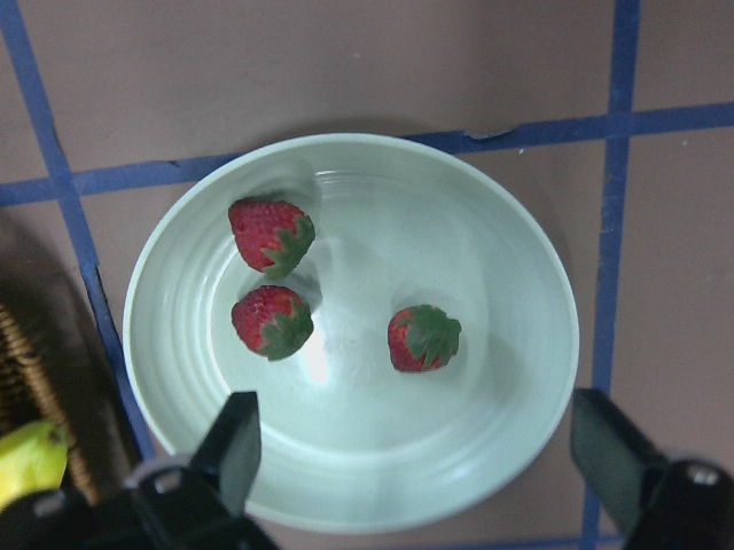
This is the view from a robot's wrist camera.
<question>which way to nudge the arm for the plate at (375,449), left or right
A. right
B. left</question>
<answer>B</answer>
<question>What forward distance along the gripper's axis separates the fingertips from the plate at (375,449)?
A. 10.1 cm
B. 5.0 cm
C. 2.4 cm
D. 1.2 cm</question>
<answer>A</answer>
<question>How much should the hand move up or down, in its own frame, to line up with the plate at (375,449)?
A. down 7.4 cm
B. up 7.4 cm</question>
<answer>A</answer>
